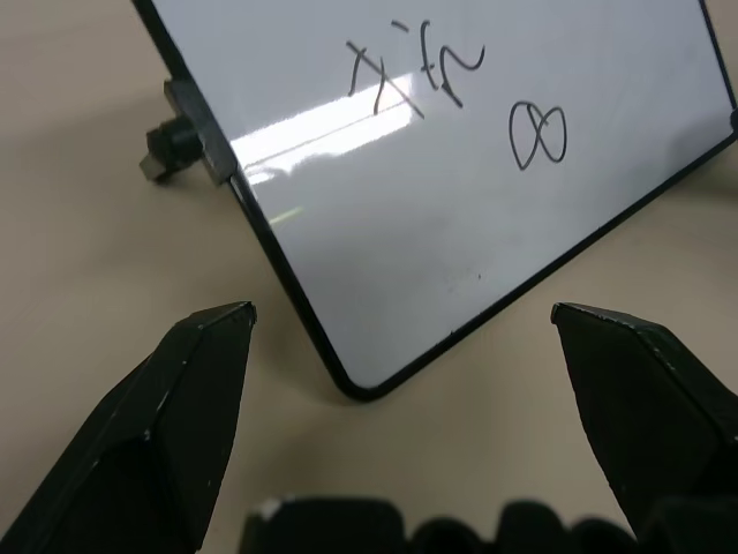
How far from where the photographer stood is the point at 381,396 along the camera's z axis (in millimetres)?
163

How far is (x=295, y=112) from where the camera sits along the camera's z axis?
0.151m

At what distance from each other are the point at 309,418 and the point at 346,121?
0.343 ft

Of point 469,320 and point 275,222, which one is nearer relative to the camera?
point 275,222

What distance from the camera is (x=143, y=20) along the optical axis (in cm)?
13.2

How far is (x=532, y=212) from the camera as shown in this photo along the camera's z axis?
19.5 cm

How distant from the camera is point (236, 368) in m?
0.094

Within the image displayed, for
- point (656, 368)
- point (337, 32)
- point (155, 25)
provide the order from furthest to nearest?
point (337, 32), point (155, 25), point (656, 368)

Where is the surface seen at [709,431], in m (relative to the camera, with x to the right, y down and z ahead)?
(0.046, 0.021, 0.061)

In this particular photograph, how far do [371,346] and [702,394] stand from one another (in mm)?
108

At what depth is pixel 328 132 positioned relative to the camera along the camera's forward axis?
0.156m

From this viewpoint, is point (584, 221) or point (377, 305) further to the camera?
point (584, 221)

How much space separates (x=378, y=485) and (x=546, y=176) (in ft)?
0.471

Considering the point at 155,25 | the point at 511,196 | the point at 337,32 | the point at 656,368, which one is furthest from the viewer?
the point at 511,196

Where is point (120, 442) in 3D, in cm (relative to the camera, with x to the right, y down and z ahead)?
(-3.2, 2.1, 5.8)

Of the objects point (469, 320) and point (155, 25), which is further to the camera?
point (469, 320)

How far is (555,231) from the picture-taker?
20.0cm

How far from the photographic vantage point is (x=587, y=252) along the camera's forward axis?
0.702 ft

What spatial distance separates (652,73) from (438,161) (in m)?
0.144

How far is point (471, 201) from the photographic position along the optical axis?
181 mm

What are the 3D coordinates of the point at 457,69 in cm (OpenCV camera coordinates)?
(3.5, -8.3, 17.9)

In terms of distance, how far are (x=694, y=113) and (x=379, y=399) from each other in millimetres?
235
